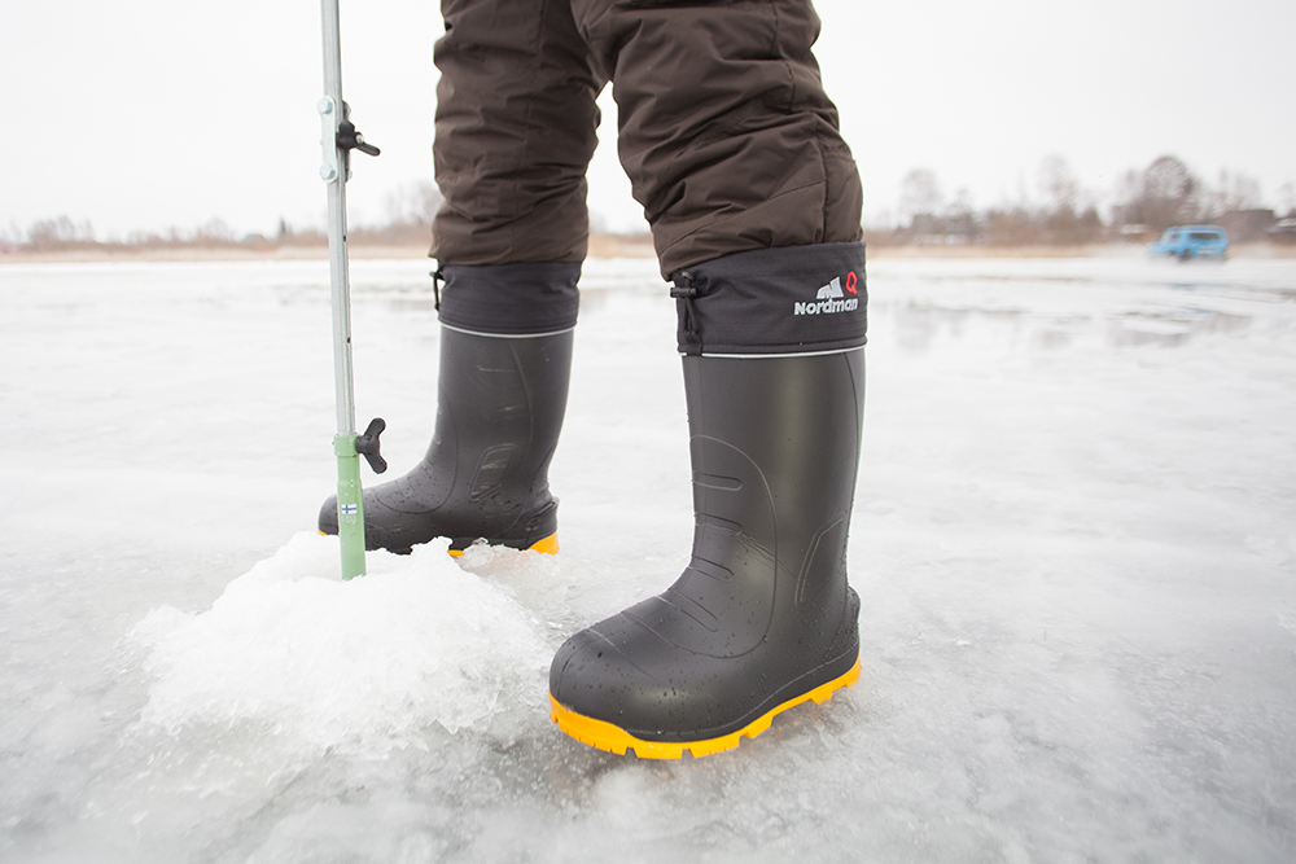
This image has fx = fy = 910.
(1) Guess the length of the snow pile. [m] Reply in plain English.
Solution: About 0.352 m, I think.
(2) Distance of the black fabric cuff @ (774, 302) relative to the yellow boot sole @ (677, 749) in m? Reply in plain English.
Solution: Approximately 0.377 m.
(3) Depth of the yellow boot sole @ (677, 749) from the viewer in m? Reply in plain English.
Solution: 0.747 m, roughly.
